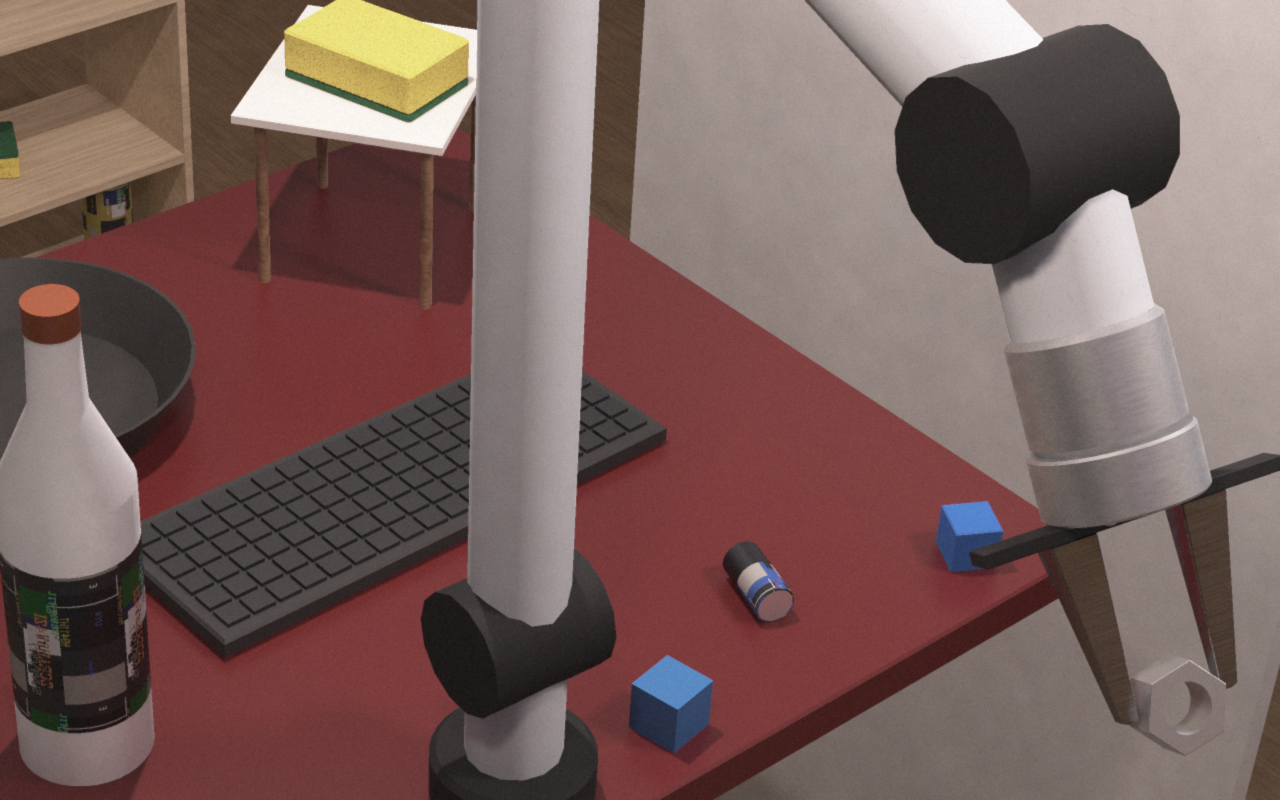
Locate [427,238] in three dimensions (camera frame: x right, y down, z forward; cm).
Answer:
(-15.0, -11.4, 186.7)

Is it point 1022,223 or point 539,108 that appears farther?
point 539,108

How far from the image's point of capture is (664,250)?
2359 mm

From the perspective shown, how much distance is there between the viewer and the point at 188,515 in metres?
1.665

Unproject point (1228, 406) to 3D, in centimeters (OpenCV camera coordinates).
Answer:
(42.3, 0.5, 190.5)

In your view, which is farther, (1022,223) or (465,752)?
(465,752)

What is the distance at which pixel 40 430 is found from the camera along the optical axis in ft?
4.496

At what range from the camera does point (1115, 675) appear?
3.307 feet

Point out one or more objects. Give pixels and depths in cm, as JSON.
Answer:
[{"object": "battery", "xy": [758, 581], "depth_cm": 163.1}, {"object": "cube", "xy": [966, 532], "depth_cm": 167.2}]

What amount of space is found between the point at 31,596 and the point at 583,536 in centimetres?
40.6

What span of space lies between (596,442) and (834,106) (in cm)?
48.6

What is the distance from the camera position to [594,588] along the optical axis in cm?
142.0

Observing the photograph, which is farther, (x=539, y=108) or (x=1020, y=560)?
(x=1020, y=560)

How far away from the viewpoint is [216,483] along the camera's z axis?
67.76 inches

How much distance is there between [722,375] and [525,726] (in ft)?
1.559

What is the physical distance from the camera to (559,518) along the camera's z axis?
53.79 inches

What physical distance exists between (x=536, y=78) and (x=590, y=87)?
0.032 m

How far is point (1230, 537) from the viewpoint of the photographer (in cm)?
195.0
